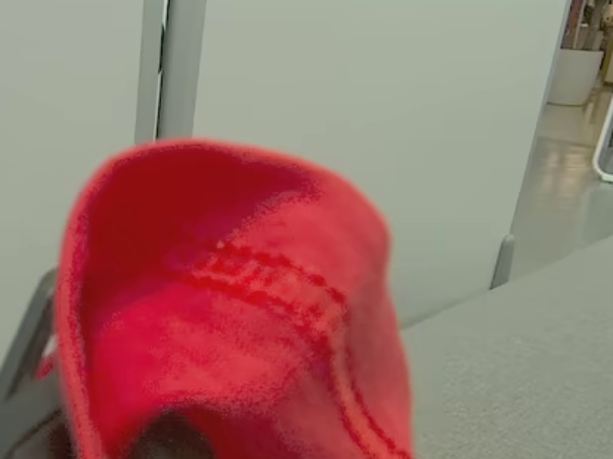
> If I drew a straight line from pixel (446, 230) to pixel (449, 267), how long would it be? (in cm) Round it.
around 9 centimeters
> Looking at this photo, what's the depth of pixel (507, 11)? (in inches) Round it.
around 51 inches
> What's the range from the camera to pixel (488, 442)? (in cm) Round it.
around 56 centimeters
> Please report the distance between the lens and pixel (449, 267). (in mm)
around 1414 millimeters
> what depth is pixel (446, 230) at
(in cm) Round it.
around 136 centimeters
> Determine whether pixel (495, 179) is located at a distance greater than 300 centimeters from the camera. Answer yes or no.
no
